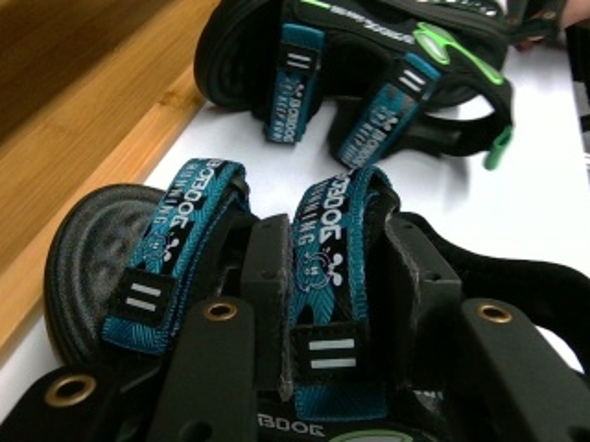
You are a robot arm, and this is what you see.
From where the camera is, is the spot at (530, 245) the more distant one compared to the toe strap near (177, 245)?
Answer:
yes
